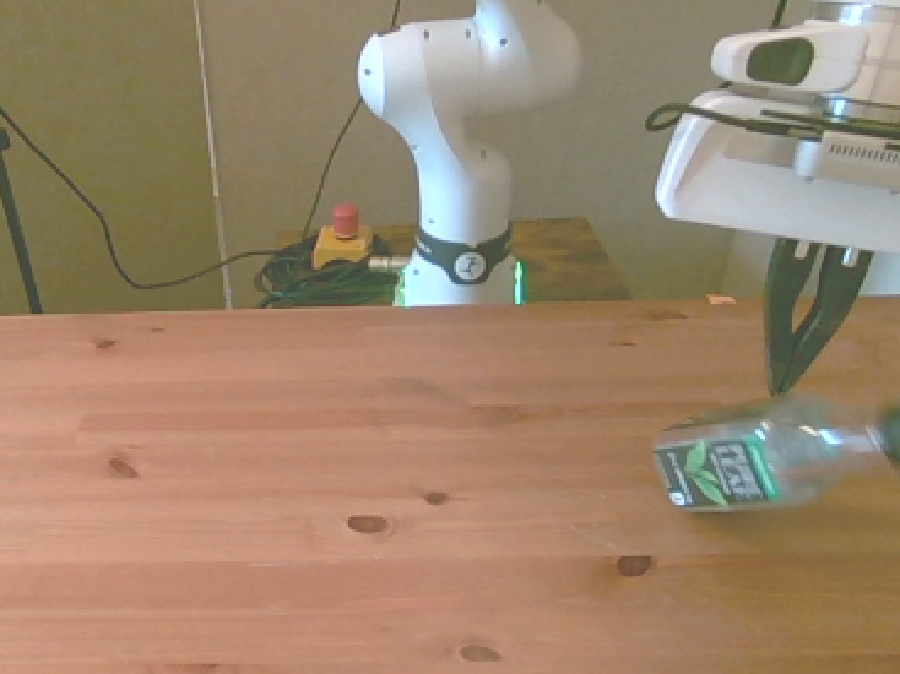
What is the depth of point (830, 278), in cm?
55.8
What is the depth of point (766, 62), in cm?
51.0
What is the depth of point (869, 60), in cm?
49.0
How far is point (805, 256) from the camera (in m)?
0.557
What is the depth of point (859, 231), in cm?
53.9
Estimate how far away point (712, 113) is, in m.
0.532
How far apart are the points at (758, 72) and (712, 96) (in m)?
0.026
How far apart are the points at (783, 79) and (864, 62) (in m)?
0.037
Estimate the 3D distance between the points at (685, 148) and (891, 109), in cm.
10.1
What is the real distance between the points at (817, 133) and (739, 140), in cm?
4.0
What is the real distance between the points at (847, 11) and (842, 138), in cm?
6.8
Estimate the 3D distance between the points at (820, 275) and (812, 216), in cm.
4.0
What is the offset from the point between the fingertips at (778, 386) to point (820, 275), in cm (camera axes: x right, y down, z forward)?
0.9, -6.5, -3.3
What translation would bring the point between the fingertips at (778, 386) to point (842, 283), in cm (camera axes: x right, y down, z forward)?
1.8, -6.0, -4.0
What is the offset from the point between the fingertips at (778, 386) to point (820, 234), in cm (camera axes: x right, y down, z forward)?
0.0, -8.6, -5.1
